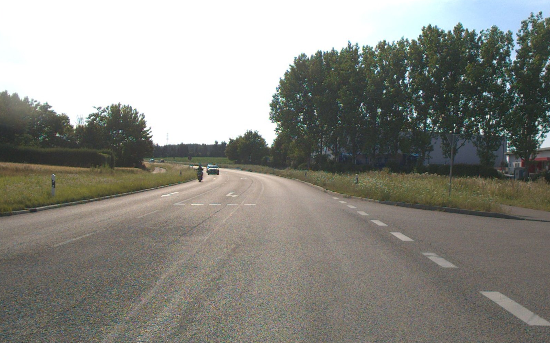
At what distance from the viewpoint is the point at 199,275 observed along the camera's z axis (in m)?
8.02

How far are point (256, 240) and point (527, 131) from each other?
5404 cm

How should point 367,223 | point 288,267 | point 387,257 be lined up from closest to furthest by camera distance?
1. point 288,267
2. point 387,257
3. point 367,223

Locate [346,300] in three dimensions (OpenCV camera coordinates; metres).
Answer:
(0.84, 1.44, 6.46)

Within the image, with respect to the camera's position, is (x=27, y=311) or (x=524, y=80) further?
(x=524, y=80)

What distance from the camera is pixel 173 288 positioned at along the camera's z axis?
7.16m

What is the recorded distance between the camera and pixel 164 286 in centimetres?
726

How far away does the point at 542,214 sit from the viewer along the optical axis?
18437mm

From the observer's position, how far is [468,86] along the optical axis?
60.8m

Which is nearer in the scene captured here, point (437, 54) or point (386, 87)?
point (437, 54)

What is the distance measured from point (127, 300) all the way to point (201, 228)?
748 centimetres

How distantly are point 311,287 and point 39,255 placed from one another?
5.09 meters

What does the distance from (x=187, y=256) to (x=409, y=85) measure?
73.5 m

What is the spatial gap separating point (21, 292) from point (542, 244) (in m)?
9.53

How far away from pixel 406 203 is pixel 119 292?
651 inches

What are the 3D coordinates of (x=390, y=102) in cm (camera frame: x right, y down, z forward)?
(1564, -897, 7420)

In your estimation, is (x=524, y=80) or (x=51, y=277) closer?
(x=51, y=277)

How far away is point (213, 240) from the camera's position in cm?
1162

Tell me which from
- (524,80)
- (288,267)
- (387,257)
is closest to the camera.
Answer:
(288,267)

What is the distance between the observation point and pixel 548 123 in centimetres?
5824

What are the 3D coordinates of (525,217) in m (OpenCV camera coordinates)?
(7.82, 1.38, 17.01)

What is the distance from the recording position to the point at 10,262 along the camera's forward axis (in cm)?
897

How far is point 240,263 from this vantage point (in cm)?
893
